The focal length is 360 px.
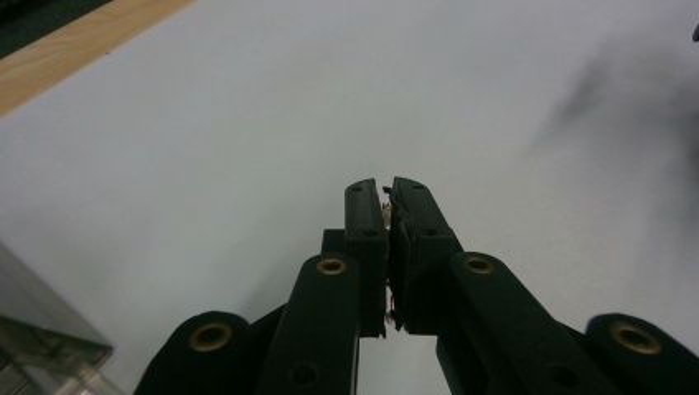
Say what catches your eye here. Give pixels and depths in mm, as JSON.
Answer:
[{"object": "box", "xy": [42, 349], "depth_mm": 134}]

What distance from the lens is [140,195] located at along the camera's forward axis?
0.224 metres

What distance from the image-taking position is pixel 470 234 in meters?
0.214

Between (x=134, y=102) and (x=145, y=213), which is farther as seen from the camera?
(x=134, y=102)

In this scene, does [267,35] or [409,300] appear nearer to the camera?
[409,300]

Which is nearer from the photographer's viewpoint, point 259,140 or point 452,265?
point 452,265

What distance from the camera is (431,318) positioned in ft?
0.268

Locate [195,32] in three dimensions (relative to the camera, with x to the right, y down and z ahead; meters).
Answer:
(-0.133, -0.144, 0.309)

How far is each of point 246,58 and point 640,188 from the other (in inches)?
11.91

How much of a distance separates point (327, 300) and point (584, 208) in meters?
0.223

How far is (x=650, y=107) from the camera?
271mm

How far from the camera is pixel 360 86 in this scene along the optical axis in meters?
0.277

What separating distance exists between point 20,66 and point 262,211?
27.6 centimetres

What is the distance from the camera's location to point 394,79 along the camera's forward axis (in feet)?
0.925

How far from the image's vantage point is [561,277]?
0.201m

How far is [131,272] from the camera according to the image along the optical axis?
198 millimetres

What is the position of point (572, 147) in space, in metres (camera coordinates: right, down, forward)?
(0.159, -0.035, 0.250)

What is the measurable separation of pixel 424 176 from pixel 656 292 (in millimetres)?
144
